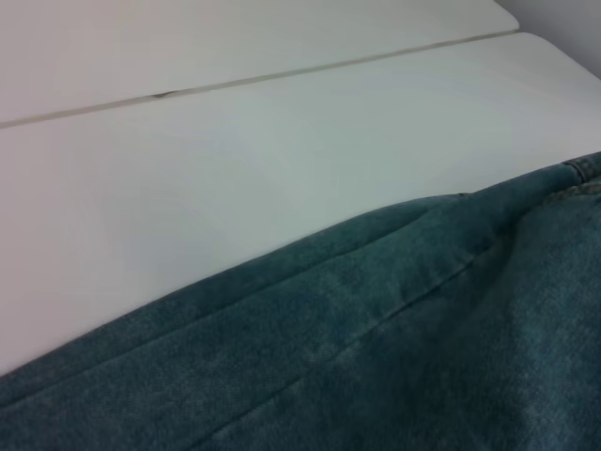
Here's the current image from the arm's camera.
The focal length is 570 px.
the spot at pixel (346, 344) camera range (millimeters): 261
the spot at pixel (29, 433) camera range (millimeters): 198
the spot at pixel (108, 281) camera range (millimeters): 248
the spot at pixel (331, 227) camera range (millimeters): 309
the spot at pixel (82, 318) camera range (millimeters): 232
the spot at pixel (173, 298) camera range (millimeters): 250
